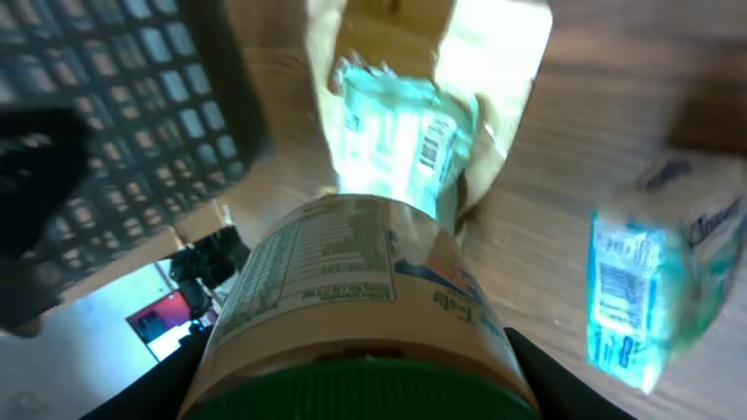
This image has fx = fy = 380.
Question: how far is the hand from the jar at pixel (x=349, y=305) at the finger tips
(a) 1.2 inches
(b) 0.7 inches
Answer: a

